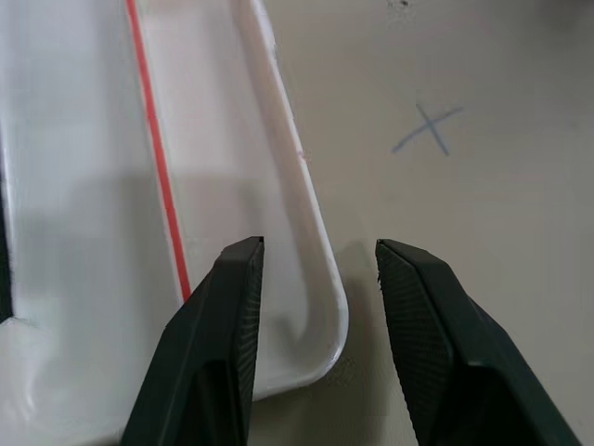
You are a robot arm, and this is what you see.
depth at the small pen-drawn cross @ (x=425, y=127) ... 13 cm
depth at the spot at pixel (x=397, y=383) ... 9 cm
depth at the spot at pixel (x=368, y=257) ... 10 cm
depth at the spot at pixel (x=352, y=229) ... 11 cm
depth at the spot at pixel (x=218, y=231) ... 12 cm
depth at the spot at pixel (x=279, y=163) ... 13 cm
